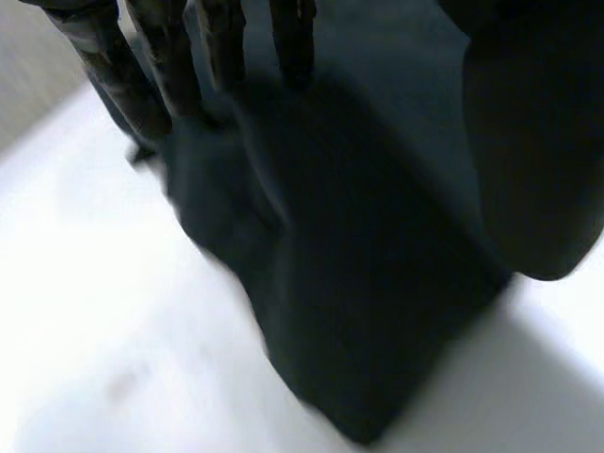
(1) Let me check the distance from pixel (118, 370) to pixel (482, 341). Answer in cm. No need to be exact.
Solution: approx. 19 cm
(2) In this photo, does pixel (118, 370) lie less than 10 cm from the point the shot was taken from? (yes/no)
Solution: no
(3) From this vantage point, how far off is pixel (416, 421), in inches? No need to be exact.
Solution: approx. 6 in
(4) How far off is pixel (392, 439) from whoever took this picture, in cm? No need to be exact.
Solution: approx. 16 cm
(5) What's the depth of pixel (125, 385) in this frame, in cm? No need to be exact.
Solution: approx. 23 cm
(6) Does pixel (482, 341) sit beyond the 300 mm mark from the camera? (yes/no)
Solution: no
